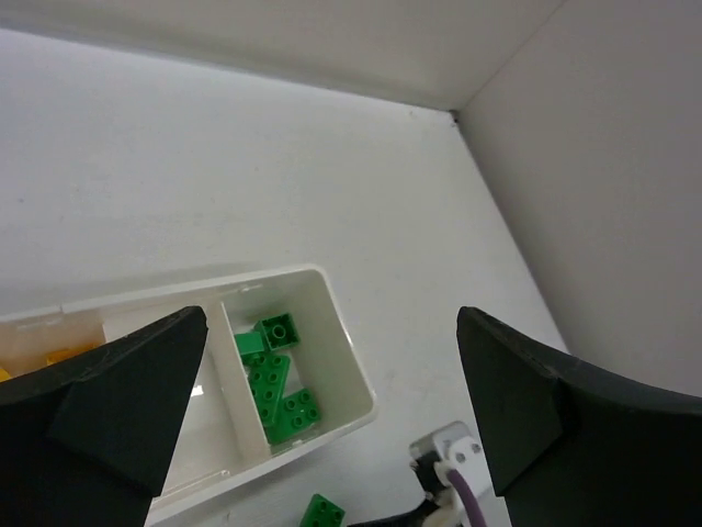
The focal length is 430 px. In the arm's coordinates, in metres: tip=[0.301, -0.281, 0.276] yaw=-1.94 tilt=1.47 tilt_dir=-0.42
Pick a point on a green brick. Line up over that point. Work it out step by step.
Green brick: pixel (323, 507)
Spot straight below the gripper: (188, 447)
Error right in the picture ≈ 0.121 m
Error up in the picture ≈ -0.040 m
Picture right, in the arm's axes = (cos(yaw), sin(yaw)) = (cos(-1.94), sin(-1.94)) = (-0.361, -0.933)
Picture up, in the arm's axes = (-sin(yaw), cos(yaw)) = (0.933, -0.361)
Move = error right × picture right + error up × picture up = 0.121 × (-0.361, -0.933) + (-0.040) × (0.933, -0.361) = (-0.081, -0.098) m
New position = tip + move = (0.301, -0.281) + (-0.081, -0.098) = (0.220, -0.379) m
Length of the move = √((-0.081)² + (-0.098)²) = 0.127 m
Lined up before the move (within 0.02 m)? 0.127 ≥ 0.02, so no
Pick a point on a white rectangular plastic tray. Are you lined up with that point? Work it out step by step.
White rectangular plastic tray: pixel (223, 452)
Spot straight below the gripper: (188, 447)
Error right in the picture ≈ 0.028 m
Error up in the picture ≈ -0.002 m
Picture right, in the arm's axes = (cos(yaw), sin(yaw)) = (cos(-1.94), sin(-1.94)) = (-0.361, -0.933)
Picture up, in the arm's axes = (-sin(yaw), cos(yaw)) = (0.933, -0.361)
Move = error right × picture right + error up × picture up = 0.028 × (-0.361, -0.933) + (-0.002) × (0.933, -0.361) = (-0.012, -0.025) m
New position = tip + move = (0.301, -0.281) + (-0.012, -0.025) = (0.289, -0.306) m
Length of the move = √((-0.012)² + (-0.025)²) = 0.028 m
Lined up (within 0.02 m)? 0.028 ≥ 0.02, so no
